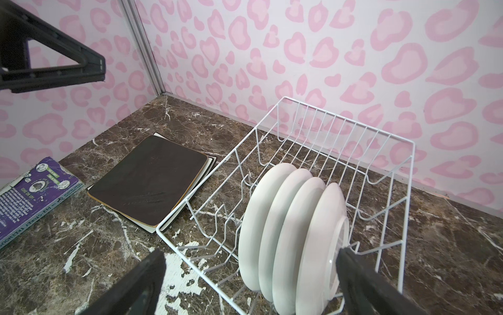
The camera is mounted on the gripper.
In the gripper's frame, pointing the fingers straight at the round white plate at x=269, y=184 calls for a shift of 30 mm to the right and 51 mm down.
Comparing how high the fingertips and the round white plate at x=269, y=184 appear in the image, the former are lower.
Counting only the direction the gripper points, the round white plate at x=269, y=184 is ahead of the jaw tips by 139 mm.
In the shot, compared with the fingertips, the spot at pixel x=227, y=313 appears lower.
